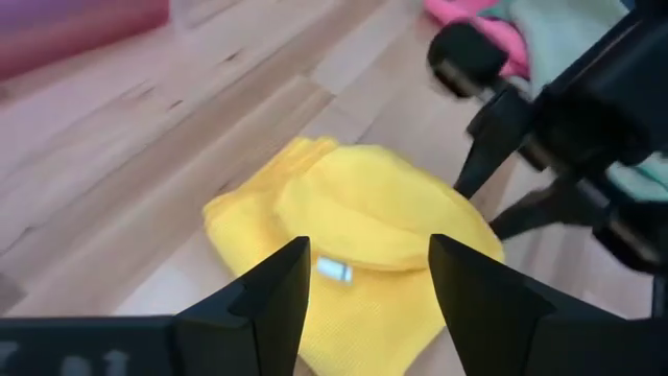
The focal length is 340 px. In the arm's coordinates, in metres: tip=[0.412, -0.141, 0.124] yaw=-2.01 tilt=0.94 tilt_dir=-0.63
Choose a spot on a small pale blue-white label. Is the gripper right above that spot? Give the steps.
Small pale blue-white label: pixel (333, 268)
Going straight down, the gripper lands at: (312, 317)
Error right in the picture ≈ 0.011 m
Error up in the picture ≈ 0.027 m
Picture right, in the arm's axes = (cos(yaw), sin(yaw)) = (cos(-2.01), sin(-2.01)) = (-0.425, -0.905)
Picture up, in the arm's axes = (-sin(yaw), cos(yaw)) = (0.905, -0.425)
Move = error right × picture right + error up × picture up = 0.011 × (-0.425, -0.905) + 0.027 × (0.905, -0.425) = (0.020, -0.021) m
Goal = tip + move = (0.412, -0.141) + (0.020, -0.021) = (0.432, -0.162) m
Length of the move = √(0.020² + (-0.021)²) = 0.029 m
Lined up (within 0.02 m)? 0.029 ≥ 0.02, so no
